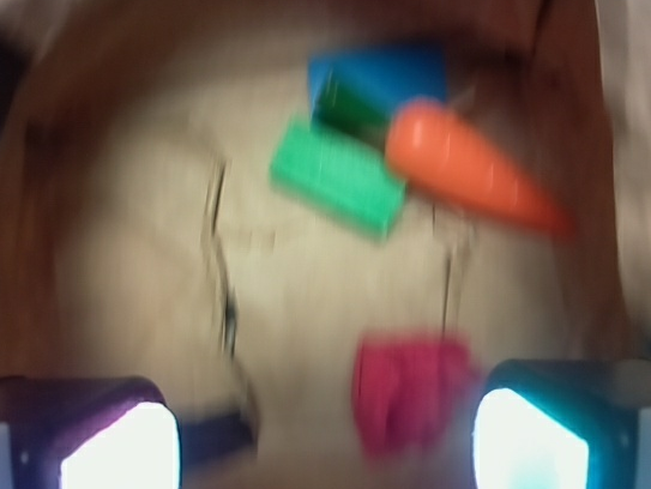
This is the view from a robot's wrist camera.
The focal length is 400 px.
**Between point (517, 265) and point (110, 243), what's the distance in millimeters? Number only.**
189

**Between point (408, 254) and point (124, 327), what's the distance in millimeters? Number only.**
136

**Between point (0, 101) and point (432, 368), what's the distance in millimeters? Number only.**
197

